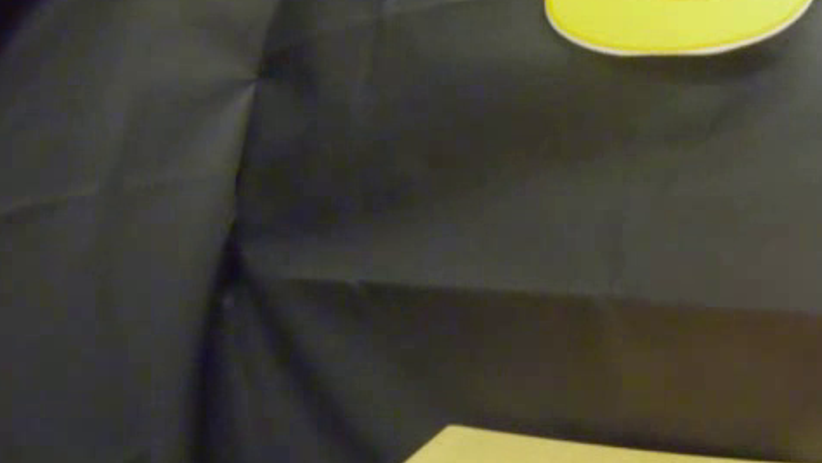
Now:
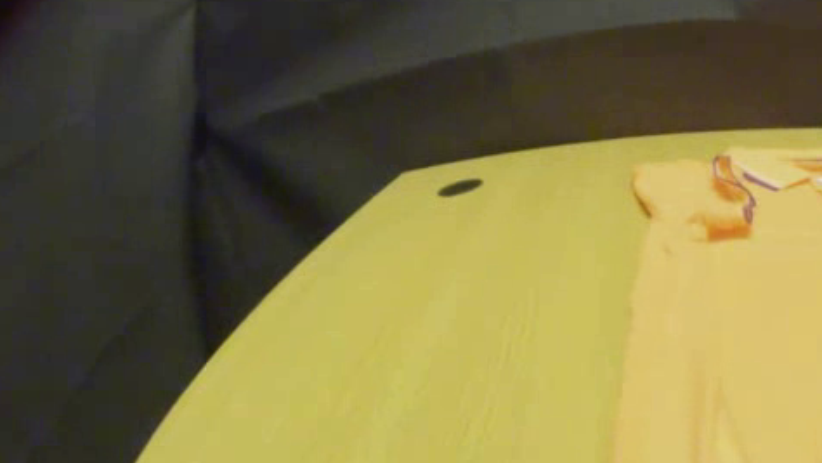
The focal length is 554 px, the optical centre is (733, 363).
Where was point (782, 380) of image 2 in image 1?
out of view
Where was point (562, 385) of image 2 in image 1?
out of view
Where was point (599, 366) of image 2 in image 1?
out of view
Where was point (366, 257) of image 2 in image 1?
out of view
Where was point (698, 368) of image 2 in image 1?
out of view
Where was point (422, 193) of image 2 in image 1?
out of view
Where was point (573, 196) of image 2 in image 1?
out of view
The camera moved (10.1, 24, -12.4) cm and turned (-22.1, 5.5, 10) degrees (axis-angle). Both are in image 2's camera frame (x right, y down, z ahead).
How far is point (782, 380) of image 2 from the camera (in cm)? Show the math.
Same point in image 1: out of view, so can't triangulate
Estimated depth ≈ 28.0 cm
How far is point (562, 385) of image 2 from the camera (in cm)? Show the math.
Same point in image 1: out of view, so can't triangulate
Estimated depth ≈ 28.3 cm
